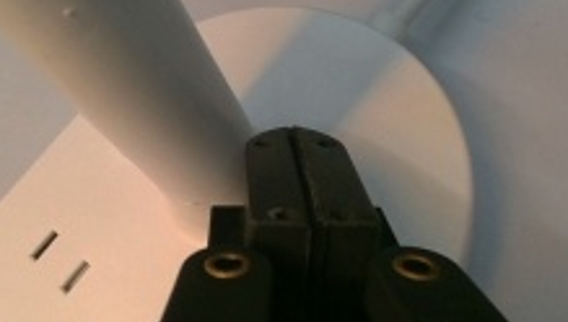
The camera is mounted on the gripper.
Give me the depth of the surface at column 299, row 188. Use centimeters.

About 8.1 centimeters from the camera.

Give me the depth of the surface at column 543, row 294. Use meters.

The surface at column 543, row 294 sits about 0.130 meters away.

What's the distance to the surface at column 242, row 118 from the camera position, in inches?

The depth is 3.5 inches.

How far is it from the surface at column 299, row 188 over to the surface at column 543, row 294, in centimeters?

Straight line: 7.8 centimeters.

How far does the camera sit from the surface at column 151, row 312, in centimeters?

Looks like 11.4 centimeters.

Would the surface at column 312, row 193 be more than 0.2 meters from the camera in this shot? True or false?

false

